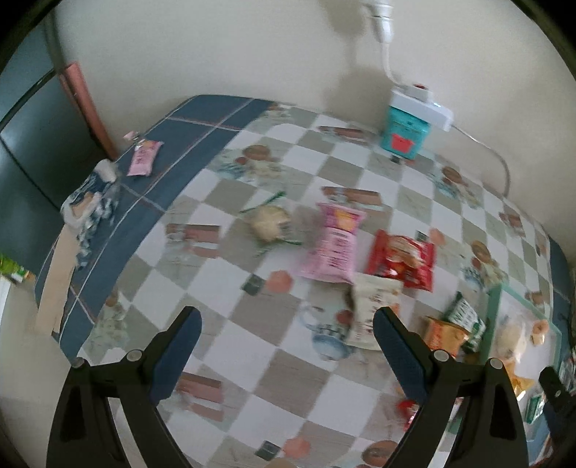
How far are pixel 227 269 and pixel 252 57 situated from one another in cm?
47.9

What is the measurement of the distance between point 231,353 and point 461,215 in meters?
0.415

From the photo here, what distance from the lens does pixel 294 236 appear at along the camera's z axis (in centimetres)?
29.2

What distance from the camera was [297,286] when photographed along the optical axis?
0.258 m

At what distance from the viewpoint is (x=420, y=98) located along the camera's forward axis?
277 mm

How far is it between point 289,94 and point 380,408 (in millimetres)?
598

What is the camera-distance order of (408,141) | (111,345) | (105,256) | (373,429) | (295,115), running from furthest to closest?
(295,115) → (408,141) → (105,256) → (111,345) → (373,429)

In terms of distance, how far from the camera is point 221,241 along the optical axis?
0.948ft

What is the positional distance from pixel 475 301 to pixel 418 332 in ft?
0.398

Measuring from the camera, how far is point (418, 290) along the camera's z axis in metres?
0.249

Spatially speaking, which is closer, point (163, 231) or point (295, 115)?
point (163, 231)

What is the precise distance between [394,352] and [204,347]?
213mm

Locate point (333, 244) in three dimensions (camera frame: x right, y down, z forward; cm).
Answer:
(5.0, 1.2, 24.6)

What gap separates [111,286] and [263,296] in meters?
0.236

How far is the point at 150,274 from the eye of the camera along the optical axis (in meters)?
0.264

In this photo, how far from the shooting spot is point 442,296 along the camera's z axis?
0.795ft

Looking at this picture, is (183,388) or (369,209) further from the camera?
(369,209)

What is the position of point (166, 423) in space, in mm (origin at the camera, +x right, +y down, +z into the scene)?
(-143, 219, 162)

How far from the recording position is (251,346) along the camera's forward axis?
0.222 metres

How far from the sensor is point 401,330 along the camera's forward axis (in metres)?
0.081

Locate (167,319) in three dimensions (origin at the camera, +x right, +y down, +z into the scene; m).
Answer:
(-0.150, 0.104, 0.234)

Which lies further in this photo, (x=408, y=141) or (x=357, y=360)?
(x=408, y=141)

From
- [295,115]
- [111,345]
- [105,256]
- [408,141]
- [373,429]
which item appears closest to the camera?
[373,429]
